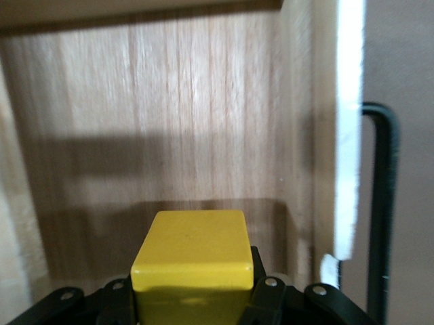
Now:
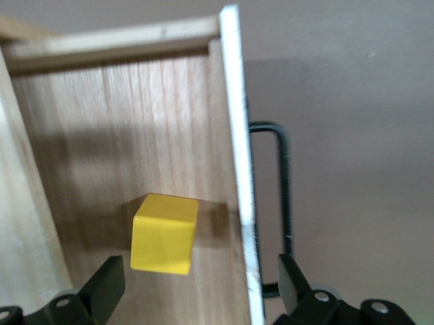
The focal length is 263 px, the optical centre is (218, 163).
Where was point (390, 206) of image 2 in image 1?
out of view
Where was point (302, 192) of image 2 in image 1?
[361, 212]
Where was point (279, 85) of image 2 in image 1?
hidden
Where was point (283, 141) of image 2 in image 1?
[393, 131]
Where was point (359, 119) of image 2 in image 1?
out of view
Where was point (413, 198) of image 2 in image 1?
out of view
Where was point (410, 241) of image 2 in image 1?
out of view
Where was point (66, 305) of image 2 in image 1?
on the gripper
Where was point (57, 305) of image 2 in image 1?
on the gripper
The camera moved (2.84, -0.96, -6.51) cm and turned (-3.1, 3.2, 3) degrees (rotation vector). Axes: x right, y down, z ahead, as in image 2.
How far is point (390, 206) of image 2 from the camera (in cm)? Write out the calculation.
In image 1: out of view, so can't triangulate
Depth by eye ≈ 37.3 cm
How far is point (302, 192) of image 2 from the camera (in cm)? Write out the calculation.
In image 1: (361, 212)
Lens distortion: small
Corrected for the turn = (361, 212) rotated by (3.1, -3.2, -3) degrees = (343, 189)
Shift in x = 343 − 302 = 41 px
Pixels from centre = 343 − 218 = 125 px
Depth = (focal length × move right − pixels from centre × move ahead) / shift = (263 × 2.84 − 125 × (-6.51)) / 41 = (746.92 − (-813.75)) / 41 = 1560.67 / 41 = 38.1 cm
